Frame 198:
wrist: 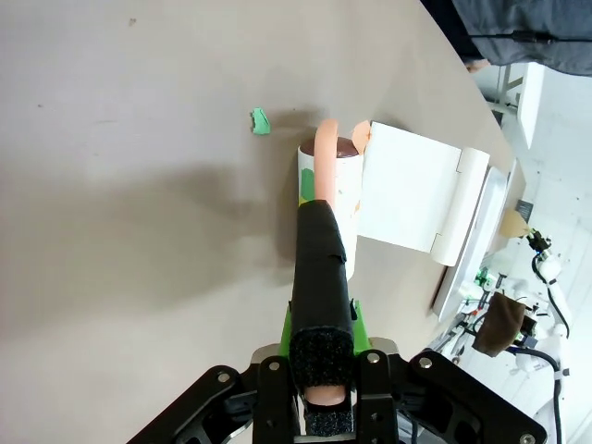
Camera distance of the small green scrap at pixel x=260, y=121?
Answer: 7.5 inches
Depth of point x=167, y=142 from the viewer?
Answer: 6.1 inches
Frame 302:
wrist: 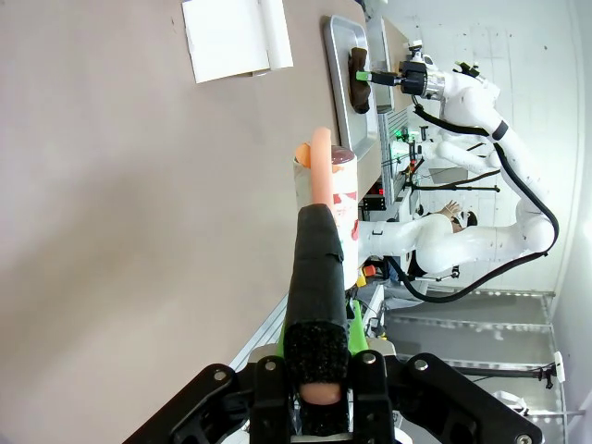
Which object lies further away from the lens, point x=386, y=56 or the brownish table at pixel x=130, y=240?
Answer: point x=386, y=56
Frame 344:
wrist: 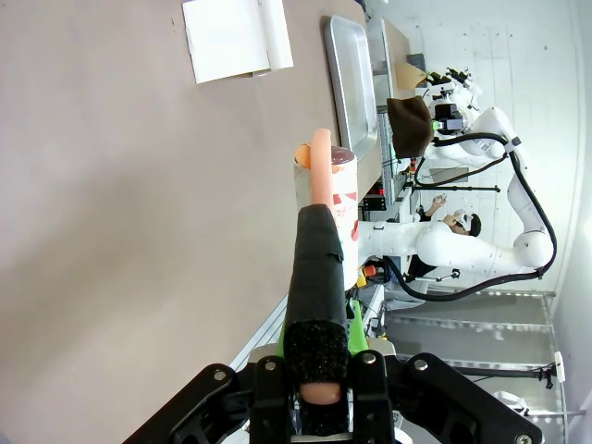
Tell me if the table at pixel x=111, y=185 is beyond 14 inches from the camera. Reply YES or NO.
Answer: NO
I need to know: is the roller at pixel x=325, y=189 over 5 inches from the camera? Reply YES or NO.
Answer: YES
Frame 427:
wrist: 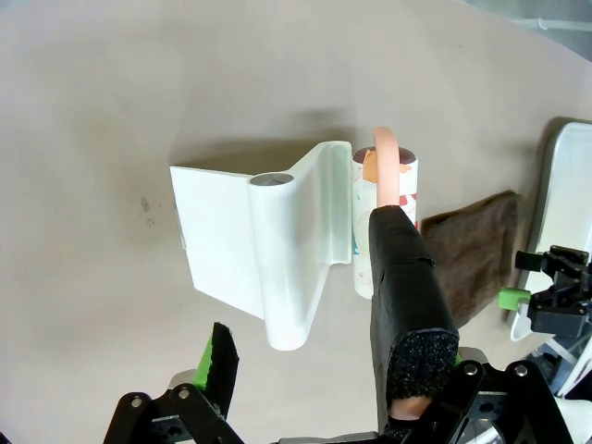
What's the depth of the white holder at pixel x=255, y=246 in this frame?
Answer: 7.0 inches
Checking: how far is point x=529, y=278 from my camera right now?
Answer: 17.5 inches
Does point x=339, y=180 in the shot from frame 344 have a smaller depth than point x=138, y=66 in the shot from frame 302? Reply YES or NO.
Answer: YES
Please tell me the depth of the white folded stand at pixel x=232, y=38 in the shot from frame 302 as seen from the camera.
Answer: 12.8 inches
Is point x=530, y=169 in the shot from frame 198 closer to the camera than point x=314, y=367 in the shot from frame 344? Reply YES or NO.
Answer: NO
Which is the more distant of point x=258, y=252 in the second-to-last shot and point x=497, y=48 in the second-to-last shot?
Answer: point x=497, y=48 in the second-to-last shot
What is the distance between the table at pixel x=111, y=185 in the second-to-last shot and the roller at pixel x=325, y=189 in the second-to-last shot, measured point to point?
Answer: 7.6 inches
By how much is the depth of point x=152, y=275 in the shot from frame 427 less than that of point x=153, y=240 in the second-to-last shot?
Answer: 2.2 inches
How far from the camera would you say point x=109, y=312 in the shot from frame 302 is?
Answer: 10.3 inches
